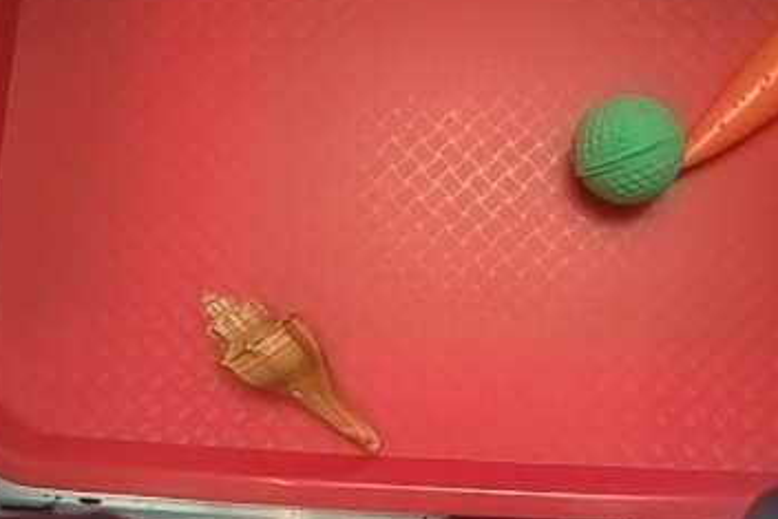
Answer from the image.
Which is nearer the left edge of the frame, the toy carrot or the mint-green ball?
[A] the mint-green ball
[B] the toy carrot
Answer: A
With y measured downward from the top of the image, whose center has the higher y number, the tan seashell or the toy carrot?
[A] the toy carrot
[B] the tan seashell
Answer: B
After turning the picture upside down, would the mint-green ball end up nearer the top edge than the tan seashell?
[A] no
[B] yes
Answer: A
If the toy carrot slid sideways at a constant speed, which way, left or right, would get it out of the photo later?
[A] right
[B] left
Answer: B
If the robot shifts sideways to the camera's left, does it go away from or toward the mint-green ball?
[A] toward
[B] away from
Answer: B
